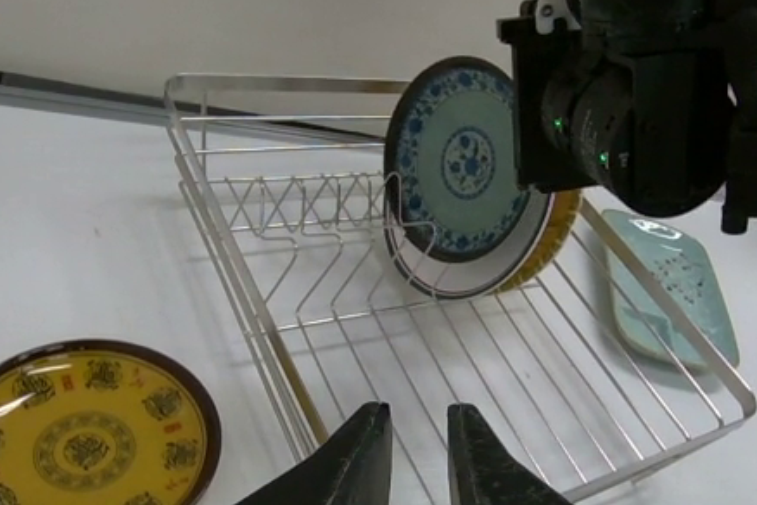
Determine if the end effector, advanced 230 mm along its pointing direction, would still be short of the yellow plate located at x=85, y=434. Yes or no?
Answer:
No
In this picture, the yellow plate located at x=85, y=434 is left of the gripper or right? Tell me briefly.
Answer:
Hmm, left.
